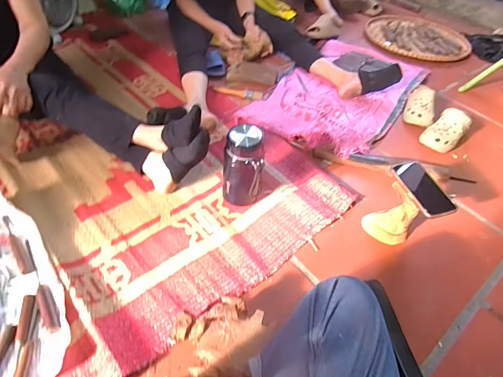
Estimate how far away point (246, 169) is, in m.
0.782
